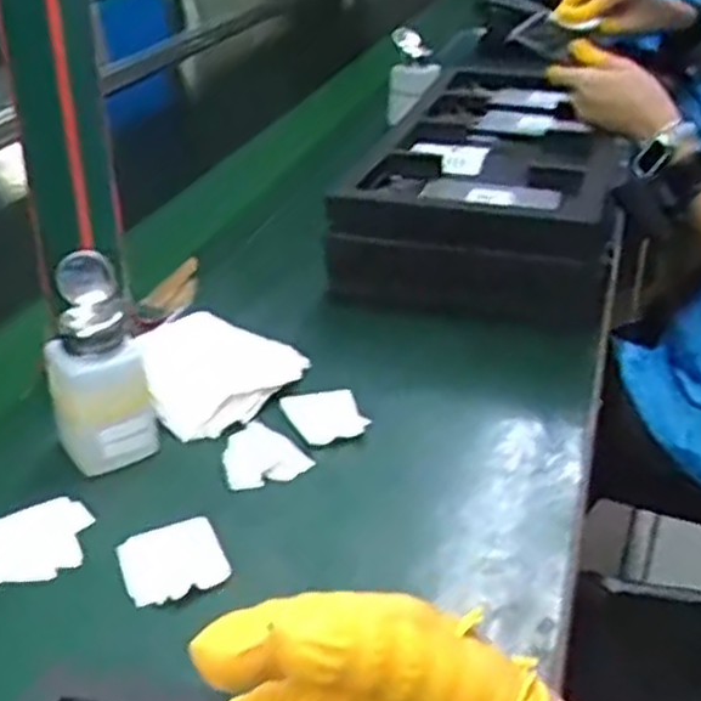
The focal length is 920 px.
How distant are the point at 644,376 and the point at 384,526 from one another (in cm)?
48.1

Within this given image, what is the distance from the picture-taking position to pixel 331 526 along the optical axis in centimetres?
55.1

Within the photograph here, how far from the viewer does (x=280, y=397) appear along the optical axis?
662 mm

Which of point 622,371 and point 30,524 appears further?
point 622,371

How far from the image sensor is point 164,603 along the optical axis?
48.3 cm

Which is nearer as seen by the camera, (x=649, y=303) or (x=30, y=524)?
(x=30, y=524)

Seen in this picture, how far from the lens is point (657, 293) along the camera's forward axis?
3.306 feet

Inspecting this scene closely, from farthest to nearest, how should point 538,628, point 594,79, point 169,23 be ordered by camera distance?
point 169,23 > point 594,79 > point 538,628

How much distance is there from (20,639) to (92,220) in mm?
281

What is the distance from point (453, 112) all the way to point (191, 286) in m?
0.376

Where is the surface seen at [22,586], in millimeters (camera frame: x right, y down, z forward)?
(-179, 128, 495)

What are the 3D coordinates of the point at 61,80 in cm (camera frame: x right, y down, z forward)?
(-17.8, -16.6, 56.0)

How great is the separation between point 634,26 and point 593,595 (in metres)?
0.588

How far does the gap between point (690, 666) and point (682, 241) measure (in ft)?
1.271

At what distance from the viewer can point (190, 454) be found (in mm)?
597

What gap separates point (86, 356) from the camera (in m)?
0.551

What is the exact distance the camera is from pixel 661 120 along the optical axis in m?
0.812

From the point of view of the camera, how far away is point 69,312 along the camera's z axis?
1.818 ft

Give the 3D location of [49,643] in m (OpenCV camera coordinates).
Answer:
(-0.154, 0.149, 0.464)

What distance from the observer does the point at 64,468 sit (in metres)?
0.581

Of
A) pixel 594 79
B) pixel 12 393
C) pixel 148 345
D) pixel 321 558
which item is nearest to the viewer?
pixel 321 558

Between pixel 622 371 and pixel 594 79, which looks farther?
pixel 622 371

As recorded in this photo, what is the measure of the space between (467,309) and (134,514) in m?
0.333
